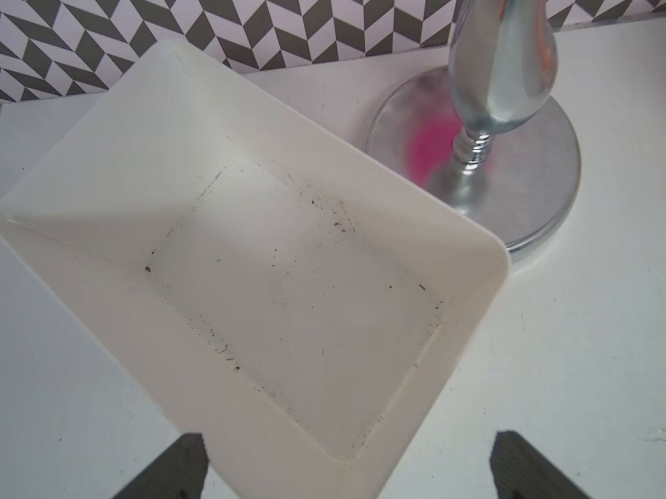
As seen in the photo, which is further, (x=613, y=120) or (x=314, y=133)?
(x=613, y=120)

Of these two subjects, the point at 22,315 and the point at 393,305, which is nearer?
the point at 393,305

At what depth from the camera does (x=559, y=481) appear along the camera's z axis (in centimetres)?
7.0

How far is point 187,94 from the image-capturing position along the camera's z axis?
215 millimetres

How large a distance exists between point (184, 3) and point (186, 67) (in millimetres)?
109

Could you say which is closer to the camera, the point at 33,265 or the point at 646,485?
the point at 33,265

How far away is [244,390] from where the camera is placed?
20.6 cm

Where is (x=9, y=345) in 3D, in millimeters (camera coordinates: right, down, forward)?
(-257, 72, 252)

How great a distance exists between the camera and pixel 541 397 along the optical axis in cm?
19.7

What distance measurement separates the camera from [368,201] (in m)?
0.182

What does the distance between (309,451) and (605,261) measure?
230mm

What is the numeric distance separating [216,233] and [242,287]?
5.0cm

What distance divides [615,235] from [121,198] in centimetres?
34.0

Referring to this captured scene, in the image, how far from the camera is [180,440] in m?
0.083

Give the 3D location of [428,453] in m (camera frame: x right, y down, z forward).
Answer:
(0.059, 0.118, 0.194)

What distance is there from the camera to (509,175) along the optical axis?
8.60 inches

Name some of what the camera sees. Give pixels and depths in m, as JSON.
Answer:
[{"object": "empty white tissue box", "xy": [245, 260], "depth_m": 0.247}]

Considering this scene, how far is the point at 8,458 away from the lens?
223 mm
